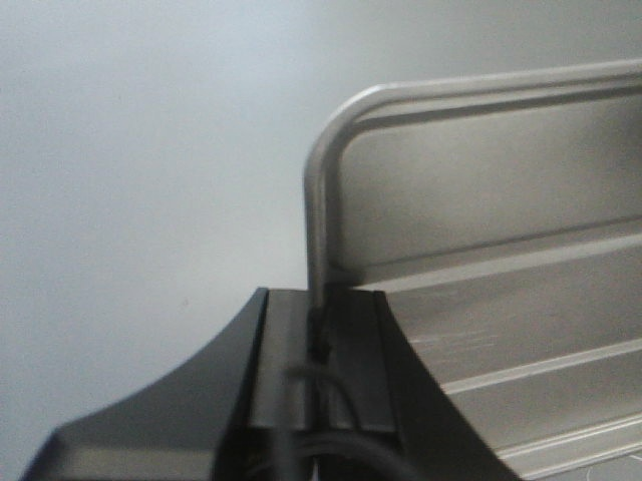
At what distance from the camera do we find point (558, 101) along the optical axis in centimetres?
13.5

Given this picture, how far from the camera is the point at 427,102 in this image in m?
0.117

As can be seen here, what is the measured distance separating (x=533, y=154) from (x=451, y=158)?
2.6 cm

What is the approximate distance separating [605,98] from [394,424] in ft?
0.370

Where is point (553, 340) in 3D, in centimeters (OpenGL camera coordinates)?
(8.5, -4.3, -17.5)

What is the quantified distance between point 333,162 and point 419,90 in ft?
0.083

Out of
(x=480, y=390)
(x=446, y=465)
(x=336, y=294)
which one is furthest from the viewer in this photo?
(x=480, y=390)

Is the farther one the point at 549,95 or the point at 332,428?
the point at 549,95

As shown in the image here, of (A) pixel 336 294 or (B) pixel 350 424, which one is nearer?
(B) pixel 350 424

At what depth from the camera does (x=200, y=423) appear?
67mm

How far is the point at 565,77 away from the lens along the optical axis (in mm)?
129

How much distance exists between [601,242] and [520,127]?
50 mm

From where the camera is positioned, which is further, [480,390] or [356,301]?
[480,390]

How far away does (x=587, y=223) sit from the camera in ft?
0.496

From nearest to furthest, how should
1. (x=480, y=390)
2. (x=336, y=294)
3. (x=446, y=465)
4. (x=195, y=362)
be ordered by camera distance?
(x=446, y=465) → (x=195, y=362) → (x=336, y=294) → (x=480, y=390)

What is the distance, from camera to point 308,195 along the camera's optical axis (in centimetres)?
11.7

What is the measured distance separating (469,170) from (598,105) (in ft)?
0.135

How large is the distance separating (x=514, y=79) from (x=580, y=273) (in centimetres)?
7.4

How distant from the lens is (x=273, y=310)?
0.115 m

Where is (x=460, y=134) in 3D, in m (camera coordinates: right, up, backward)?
(0.039, 0.021, -0.128)

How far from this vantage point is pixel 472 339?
0.547 ft

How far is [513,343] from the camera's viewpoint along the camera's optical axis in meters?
0.172

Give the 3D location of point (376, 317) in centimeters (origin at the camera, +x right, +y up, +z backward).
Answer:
(1.4, -2.1, -10.7)
